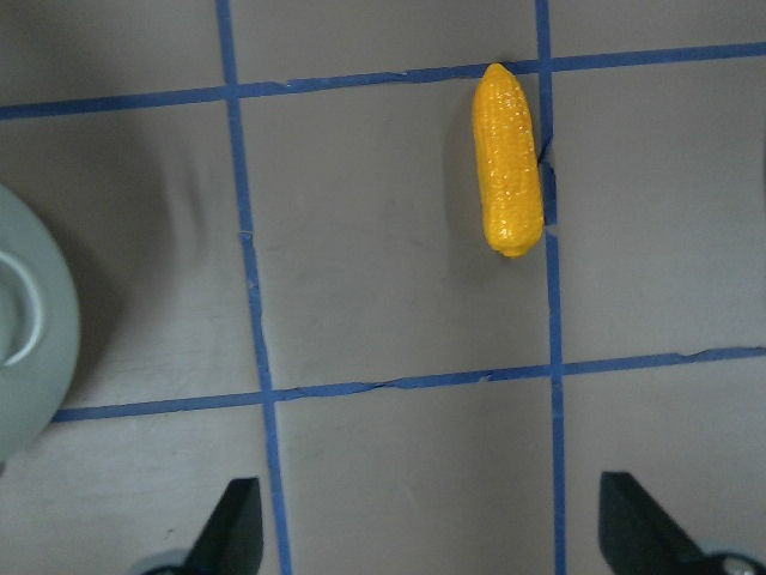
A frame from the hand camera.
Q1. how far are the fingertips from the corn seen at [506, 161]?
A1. about 28.0 centimetres

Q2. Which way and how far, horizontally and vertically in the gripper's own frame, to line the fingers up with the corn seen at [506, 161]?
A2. right 7.2 centimetres, up 12.5 centimetres

